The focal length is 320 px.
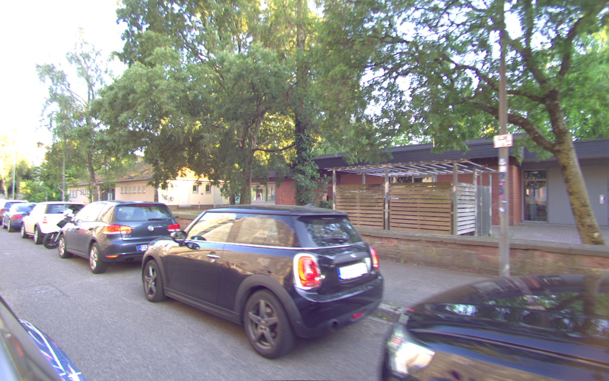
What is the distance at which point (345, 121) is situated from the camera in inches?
307

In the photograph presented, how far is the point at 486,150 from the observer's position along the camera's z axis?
14410 mm

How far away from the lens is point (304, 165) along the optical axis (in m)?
14.0

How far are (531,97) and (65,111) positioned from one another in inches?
1278

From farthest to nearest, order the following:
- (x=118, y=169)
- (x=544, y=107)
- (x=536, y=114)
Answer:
1. (x=118, y=169)
2. (x=544, y=107)
3. (x=536, y=114)

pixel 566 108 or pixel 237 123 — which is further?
pixel 237 123

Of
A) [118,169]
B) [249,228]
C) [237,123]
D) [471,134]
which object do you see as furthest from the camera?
[118,169]

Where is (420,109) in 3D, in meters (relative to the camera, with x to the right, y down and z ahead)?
(2.35, -1.51, 6.15)

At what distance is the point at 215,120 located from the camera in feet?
37.1

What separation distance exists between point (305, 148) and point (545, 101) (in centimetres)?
875

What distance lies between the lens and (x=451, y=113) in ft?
20.3

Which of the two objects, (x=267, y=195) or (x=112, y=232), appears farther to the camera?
(x=267, y=195)

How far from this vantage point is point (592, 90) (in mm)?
7154

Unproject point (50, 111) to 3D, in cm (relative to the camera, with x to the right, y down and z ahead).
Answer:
(-2047, -624, 2599)

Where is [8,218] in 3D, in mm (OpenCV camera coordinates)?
(-13036, 1247, 14149)

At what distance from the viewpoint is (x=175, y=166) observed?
14.2m

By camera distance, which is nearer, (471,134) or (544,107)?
(544,107)

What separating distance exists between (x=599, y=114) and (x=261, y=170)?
1673 centimetres

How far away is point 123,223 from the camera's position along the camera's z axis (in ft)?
20.7

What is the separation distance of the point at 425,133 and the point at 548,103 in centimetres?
391

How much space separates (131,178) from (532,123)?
3779cm

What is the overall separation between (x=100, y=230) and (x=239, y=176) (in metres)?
7.20

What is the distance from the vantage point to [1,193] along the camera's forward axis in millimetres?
65774
